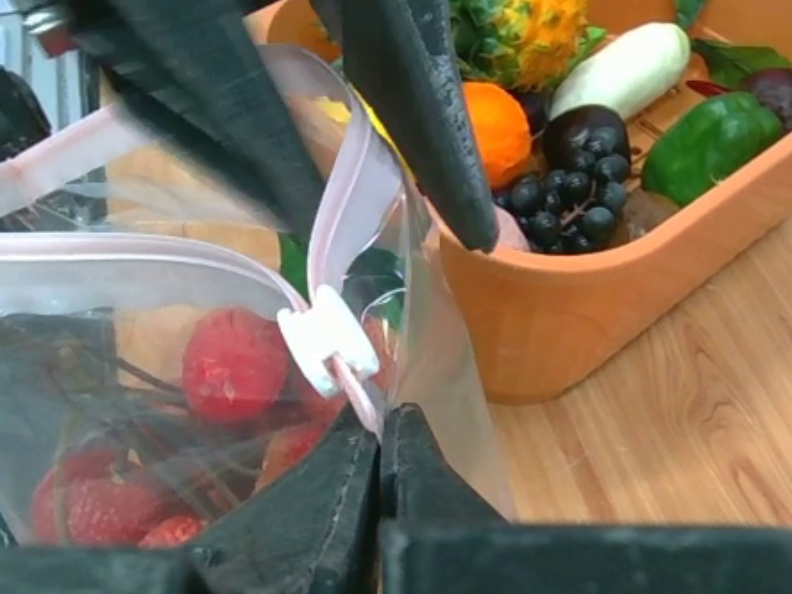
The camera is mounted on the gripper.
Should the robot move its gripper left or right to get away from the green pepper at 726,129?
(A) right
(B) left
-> (B) left
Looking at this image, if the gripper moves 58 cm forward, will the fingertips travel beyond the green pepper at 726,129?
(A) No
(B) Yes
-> (B) Yes
